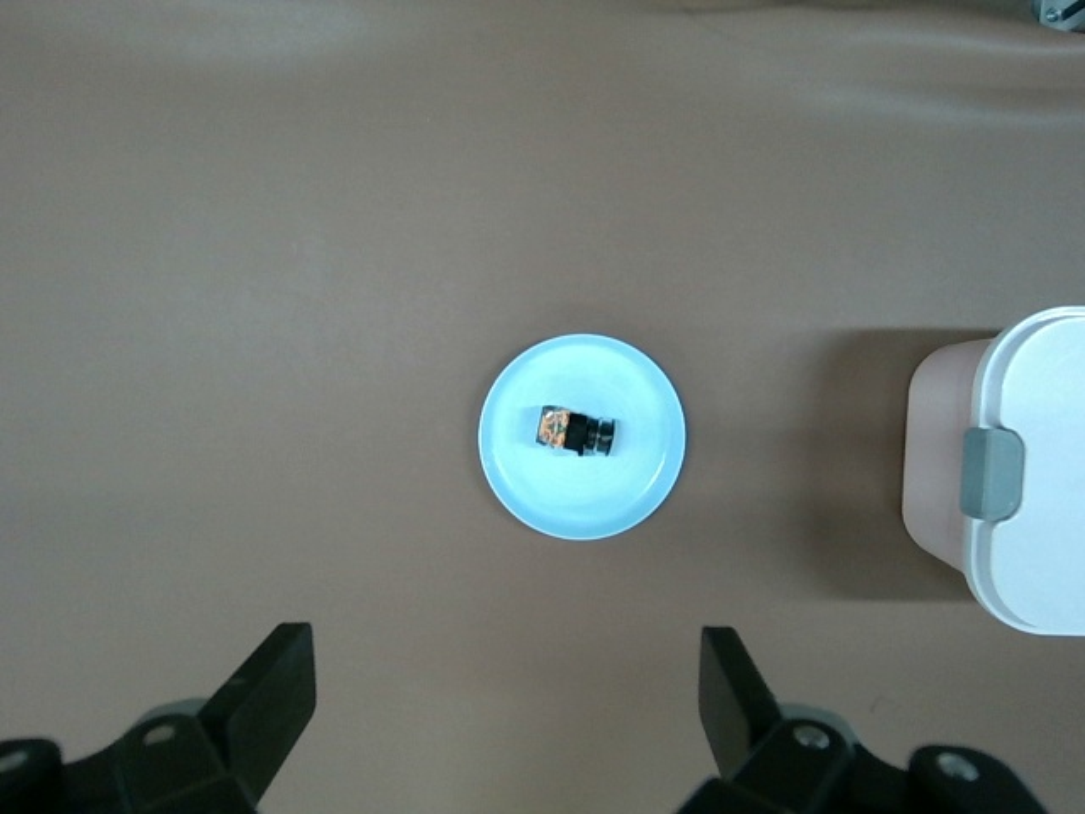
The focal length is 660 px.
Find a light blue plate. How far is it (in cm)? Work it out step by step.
Pixel: (528, 484)
Endpoints: (478, 437), (685, 437)
Span in pixels = 685 - 478 = 207 px
True span ≈ 18.7 cm
Depth = focal length · true span / span in pixels = 660 · 18.7 / 207 = 59.6 cm
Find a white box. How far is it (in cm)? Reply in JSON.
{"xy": [1034, 562], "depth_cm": 46.4}
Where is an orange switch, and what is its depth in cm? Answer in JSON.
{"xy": [575, 433], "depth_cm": 57.8}
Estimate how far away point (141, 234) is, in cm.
59.0
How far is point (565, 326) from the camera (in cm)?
60.2
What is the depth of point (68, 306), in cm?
59.4
